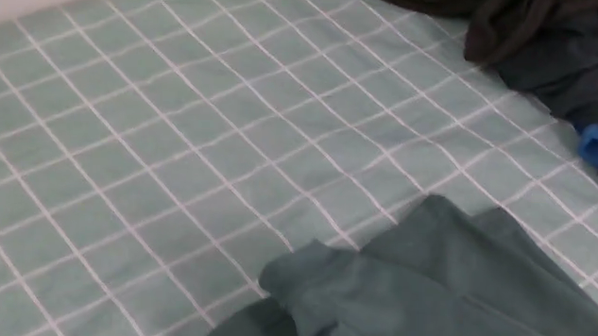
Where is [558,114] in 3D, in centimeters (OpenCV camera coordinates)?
(22.1, -4.7, 71.7)

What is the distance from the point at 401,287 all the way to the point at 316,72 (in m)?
0.29

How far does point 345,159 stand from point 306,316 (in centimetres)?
22.0

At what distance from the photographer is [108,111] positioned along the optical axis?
73.3 centimetres

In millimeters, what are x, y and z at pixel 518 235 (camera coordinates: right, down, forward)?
(163, 50, 626)

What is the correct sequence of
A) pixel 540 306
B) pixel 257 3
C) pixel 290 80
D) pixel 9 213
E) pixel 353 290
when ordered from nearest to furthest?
1. pixel 353 290
2. pixel 540 306
3. pixel 9 213
4. pixel 290 80
5. pixel 257 3

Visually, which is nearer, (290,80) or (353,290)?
(353,290)

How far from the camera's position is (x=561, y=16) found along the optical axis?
737mm

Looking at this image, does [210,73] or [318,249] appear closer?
[318,249]

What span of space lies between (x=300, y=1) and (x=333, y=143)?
0.669ft

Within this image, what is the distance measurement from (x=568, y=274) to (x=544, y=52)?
8.33 inches

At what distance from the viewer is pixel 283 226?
63.9cm

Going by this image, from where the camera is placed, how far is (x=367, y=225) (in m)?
0.64

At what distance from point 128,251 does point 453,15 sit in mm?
392

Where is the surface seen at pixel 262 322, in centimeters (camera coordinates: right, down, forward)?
(-2.3, 9.7, 53.9)

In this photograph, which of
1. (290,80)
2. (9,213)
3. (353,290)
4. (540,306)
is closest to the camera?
(353,290)

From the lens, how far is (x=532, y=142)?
706 mm

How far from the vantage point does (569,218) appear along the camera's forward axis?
2.109ft

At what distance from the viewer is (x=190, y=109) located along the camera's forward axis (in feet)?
2.42

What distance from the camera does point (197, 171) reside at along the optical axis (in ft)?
2.24

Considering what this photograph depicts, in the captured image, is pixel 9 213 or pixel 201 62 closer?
pixel 9 213

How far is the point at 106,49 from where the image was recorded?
79.3 cm

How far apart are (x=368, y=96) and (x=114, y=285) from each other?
0.905ft
